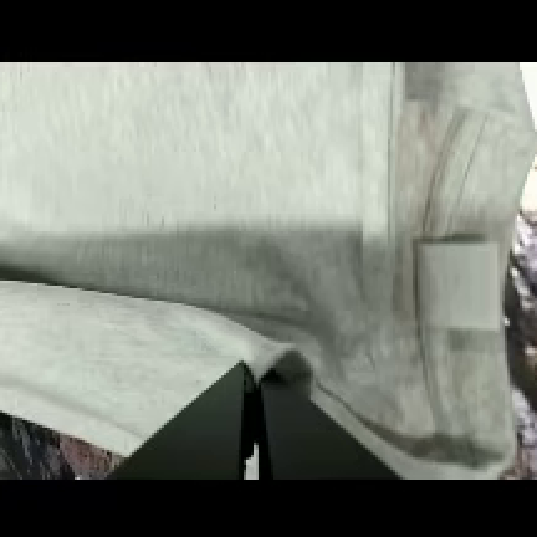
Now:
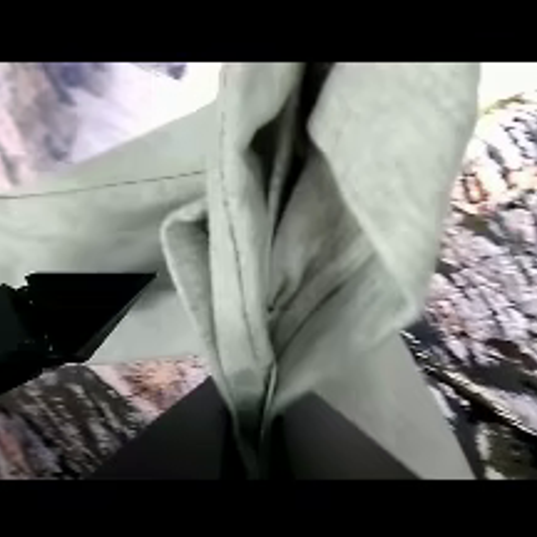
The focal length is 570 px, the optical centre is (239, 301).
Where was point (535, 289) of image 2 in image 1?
out of view
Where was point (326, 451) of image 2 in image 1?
on the gripper
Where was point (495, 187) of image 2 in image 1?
out of view
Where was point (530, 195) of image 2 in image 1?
out of view
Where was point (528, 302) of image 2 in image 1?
out of view
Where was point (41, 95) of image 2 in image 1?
out of view
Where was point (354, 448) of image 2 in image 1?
on the gripper
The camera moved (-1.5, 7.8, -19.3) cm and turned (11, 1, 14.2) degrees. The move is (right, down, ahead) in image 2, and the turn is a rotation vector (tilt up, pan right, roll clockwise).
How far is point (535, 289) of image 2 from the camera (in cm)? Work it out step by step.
Match in image 1: out of view, so can't triangulate
Depth ≈ 39.3 cm
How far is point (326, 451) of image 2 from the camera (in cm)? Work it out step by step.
Match in image 1: it moves with the camera, so can't triangulate
Depth ≈ 10.8 cm
